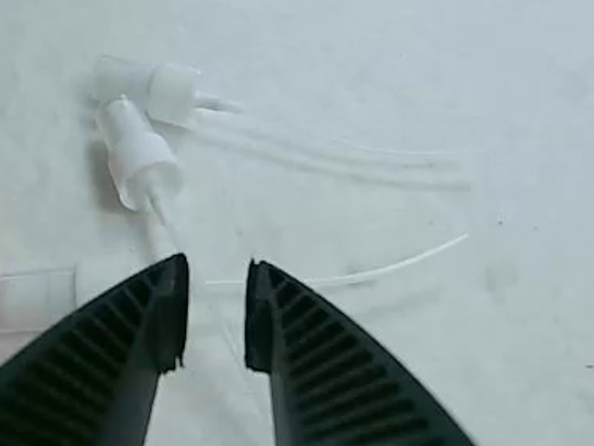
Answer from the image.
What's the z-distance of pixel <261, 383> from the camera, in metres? 0.214 metres
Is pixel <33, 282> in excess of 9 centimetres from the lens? Yes
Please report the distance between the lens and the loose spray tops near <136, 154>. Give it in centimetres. 23.7 centimetres
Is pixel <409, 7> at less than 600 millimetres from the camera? Yes
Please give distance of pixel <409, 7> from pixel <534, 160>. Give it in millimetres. 97 millimetres
